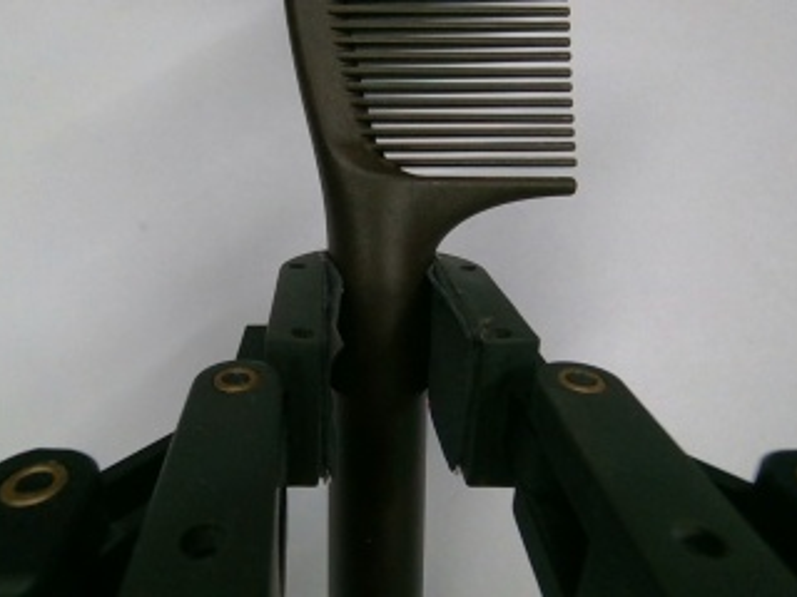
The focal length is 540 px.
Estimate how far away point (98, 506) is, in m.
0.06
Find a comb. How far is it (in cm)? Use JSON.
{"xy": [434, 78], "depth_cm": 9.8}
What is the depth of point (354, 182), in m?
0.10
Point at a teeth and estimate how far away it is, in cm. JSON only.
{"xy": [459, 108], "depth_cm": 9.8}
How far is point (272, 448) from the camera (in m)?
0.06
